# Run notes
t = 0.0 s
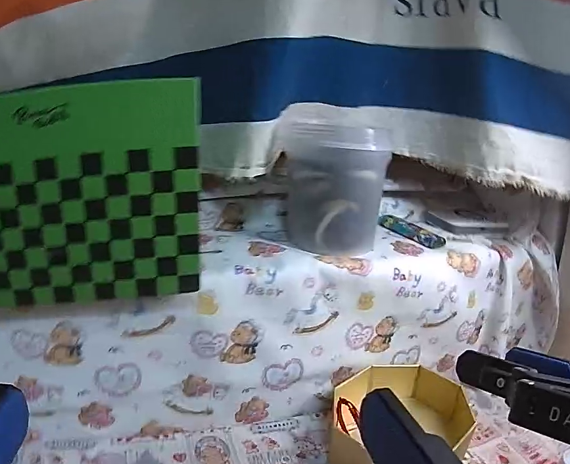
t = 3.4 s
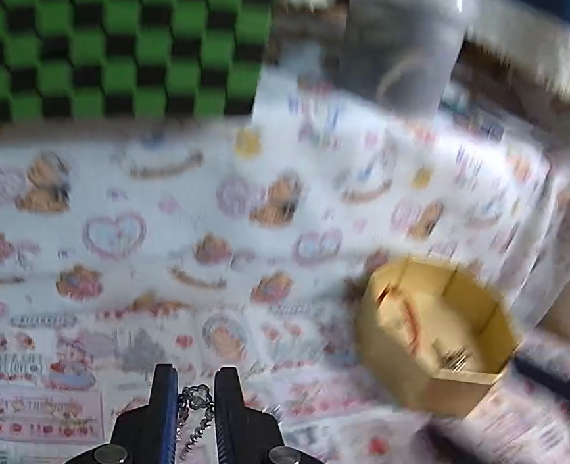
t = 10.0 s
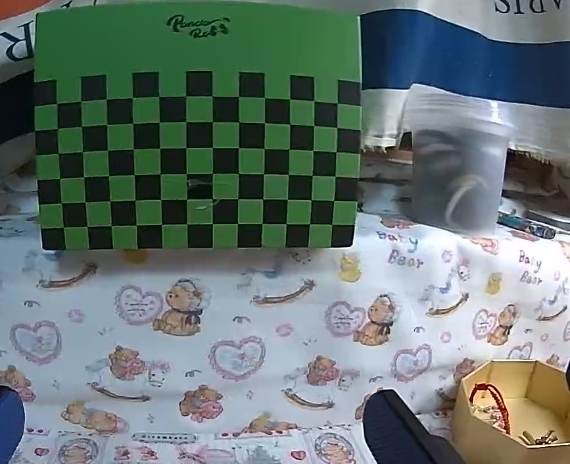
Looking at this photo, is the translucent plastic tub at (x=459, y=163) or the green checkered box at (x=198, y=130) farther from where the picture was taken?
The translucent plastic tub, it's more distant.
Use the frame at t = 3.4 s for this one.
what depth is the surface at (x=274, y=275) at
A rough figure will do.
277 millimetres from the camera.
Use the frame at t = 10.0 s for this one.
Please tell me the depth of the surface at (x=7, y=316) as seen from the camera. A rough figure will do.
206 millimetres or so.
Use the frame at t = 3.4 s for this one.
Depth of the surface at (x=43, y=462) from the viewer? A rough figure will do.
Close to 146 millimetres.
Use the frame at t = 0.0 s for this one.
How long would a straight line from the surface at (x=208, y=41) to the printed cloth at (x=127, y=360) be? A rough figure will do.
Estimated: 262 millimetres.
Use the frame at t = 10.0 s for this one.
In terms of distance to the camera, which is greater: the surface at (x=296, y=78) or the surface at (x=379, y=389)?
The surface at (x=379, y=389) is further.
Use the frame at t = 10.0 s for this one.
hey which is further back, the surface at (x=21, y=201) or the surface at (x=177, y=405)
The surface at (x=21, y=201) is farther.
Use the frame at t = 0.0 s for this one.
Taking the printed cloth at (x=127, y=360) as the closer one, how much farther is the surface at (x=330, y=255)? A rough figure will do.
It's 61 millimetres deeper.
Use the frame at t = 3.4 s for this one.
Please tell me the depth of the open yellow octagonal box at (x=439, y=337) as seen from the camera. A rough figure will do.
Close to 299 millimetres.
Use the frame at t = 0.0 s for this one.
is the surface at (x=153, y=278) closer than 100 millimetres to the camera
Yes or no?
No
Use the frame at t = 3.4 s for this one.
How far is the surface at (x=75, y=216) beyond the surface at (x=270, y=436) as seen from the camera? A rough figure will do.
Something like 112 millimetres.
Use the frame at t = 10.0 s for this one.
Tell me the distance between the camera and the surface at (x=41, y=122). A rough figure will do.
It's 172 millimetres away.
